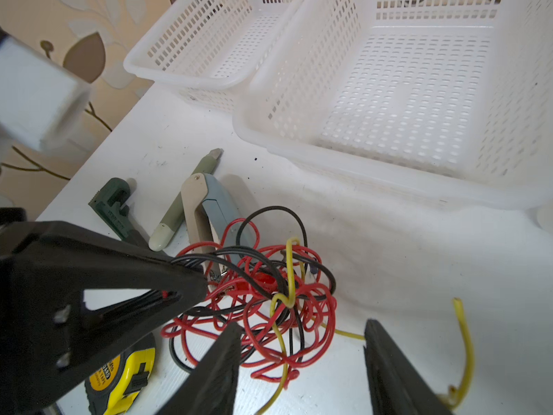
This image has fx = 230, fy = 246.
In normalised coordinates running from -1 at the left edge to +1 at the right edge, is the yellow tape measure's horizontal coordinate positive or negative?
Negative.
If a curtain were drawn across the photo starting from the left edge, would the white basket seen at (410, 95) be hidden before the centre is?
No.
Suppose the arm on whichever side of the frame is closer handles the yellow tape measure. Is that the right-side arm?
No.
